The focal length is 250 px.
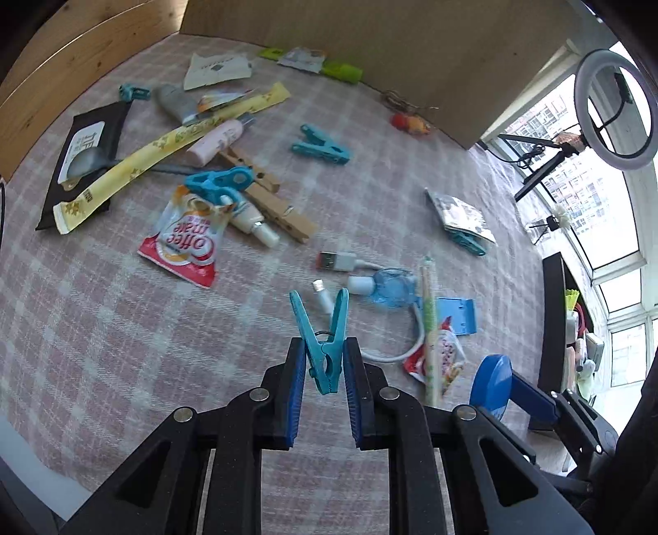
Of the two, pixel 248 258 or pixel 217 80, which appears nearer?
pixel 248 258

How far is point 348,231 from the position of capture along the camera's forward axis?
0.664ft

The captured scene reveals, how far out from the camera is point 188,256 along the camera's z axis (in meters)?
0.146

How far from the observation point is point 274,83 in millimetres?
231

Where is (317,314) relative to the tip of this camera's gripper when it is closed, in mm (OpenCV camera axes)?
(-5, -11, 42)

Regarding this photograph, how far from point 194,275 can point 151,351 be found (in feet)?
0.188

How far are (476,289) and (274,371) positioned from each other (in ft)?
0.794

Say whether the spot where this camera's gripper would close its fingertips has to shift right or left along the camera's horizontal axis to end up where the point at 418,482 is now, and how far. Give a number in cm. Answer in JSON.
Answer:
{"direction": "right", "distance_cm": 2.2}

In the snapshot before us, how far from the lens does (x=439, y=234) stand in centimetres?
24.4

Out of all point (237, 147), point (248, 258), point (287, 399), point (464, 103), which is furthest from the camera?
point (464, 103)

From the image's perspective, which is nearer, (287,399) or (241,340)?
(287,399)

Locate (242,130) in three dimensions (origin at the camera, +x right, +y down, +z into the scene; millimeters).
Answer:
(-72, -128, 183)

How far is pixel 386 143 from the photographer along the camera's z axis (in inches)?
10.21

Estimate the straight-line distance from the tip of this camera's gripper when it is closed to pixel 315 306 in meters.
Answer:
0.047

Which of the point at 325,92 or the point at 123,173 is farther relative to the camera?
the point at 325,92

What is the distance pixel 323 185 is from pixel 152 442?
0.686ft

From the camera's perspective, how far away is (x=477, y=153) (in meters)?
0.363

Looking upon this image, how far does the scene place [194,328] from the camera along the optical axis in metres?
0.141

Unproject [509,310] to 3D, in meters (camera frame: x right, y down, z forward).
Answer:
(0.240, 0.040, 0.263)

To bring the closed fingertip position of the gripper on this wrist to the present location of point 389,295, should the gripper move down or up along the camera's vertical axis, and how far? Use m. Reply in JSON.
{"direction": "up", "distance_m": 0.023}

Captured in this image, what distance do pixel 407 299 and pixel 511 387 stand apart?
0.105m

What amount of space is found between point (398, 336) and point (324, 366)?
0.298 ft

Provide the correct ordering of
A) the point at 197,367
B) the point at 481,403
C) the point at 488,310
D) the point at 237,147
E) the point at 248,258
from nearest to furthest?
1. the point at 481,403
2. the point at 197,367
3. the point at 248,258
4. the point at 237,147
5. the point at 488,310

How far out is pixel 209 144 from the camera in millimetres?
160

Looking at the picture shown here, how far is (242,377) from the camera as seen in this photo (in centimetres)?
14.4

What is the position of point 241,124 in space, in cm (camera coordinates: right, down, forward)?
(-7.2, -13.3, 17.9)

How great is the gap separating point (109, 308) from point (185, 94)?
21.0cm
